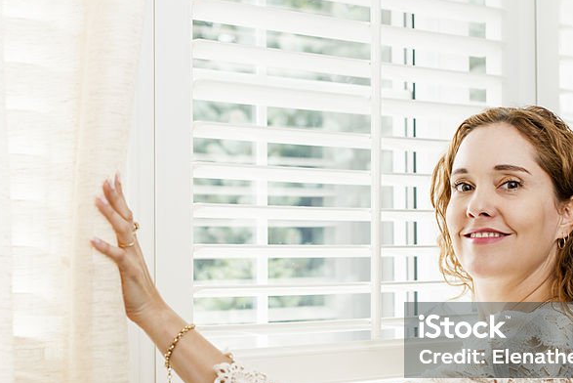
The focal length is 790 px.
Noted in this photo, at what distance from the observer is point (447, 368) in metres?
1.10

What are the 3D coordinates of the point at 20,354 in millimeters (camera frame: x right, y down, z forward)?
(-330, 202, 986)

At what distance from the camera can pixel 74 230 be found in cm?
100

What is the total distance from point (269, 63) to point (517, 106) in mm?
590

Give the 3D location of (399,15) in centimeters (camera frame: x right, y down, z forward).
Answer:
(23, -35, 161)

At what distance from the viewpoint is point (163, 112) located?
1195mm

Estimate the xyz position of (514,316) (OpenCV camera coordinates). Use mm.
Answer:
(360, 196, 1232)

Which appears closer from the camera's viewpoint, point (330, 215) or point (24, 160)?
point (24, 160)

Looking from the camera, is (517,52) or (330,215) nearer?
(330,215)

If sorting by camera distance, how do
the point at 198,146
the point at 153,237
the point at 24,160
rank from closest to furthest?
the point at 24,160 → the point at 153,237 → the point at 198,146

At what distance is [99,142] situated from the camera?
1.02 meters

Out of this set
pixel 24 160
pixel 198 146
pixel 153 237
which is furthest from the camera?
pixel 198 146

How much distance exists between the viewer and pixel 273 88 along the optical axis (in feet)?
4.25

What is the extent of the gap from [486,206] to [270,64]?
414 mm

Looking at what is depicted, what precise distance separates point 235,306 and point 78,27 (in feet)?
1.81

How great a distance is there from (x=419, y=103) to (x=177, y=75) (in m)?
0.49

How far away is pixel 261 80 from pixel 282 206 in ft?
0.69

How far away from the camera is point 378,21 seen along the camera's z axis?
139cm

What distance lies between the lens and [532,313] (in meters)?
1.21

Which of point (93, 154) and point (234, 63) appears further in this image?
point (234, 63)

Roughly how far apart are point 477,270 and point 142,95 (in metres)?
0.60

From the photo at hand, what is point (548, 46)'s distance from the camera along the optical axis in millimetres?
1615

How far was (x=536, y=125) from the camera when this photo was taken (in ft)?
4.26
